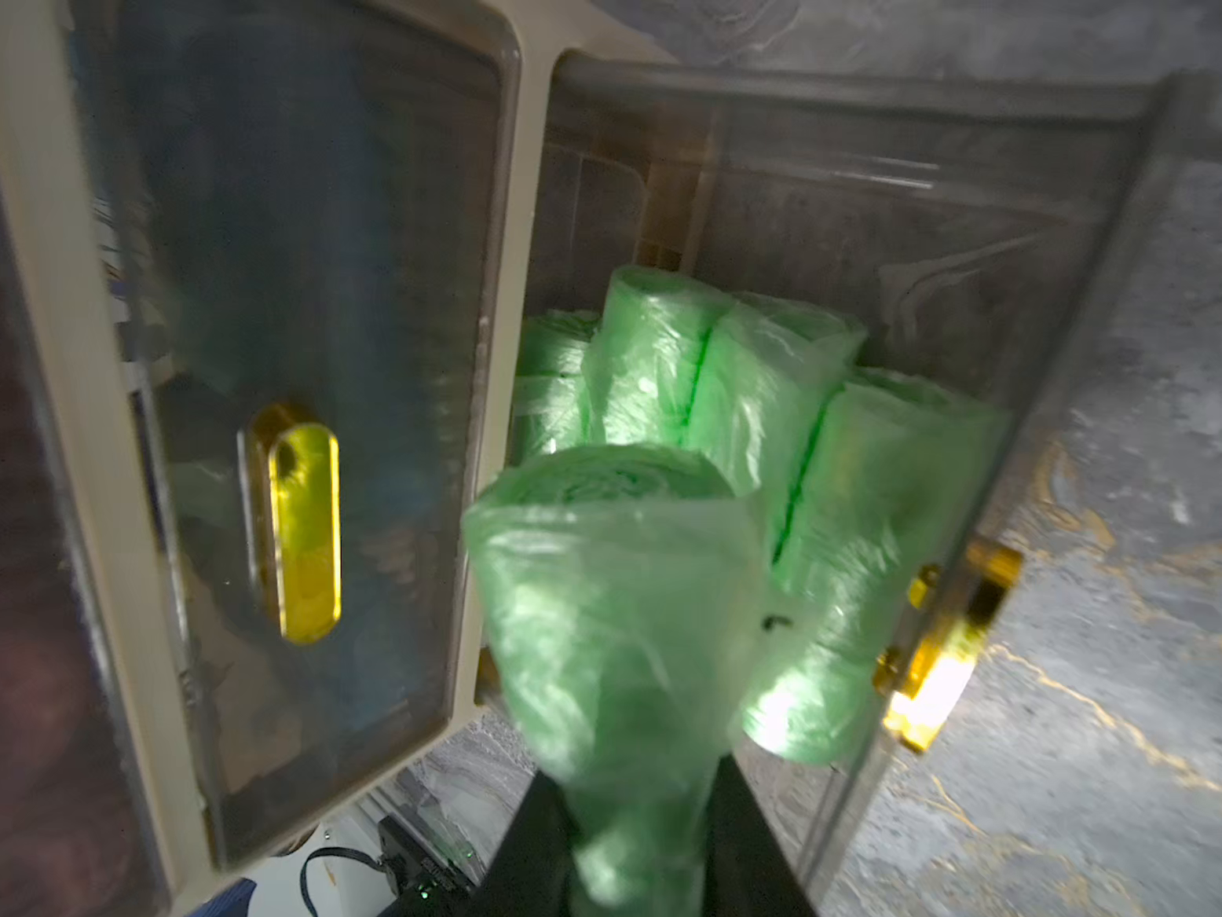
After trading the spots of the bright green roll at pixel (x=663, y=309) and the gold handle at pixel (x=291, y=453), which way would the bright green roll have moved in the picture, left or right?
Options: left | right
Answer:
left
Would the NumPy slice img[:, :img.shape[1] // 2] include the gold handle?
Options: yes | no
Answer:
yes
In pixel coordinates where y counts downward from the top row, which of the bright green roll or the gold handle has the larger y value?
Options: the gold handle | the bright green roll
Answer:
the gold handle
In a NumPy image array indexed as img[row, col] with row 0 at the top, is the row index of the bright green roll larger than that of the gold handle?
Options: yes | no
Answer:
no
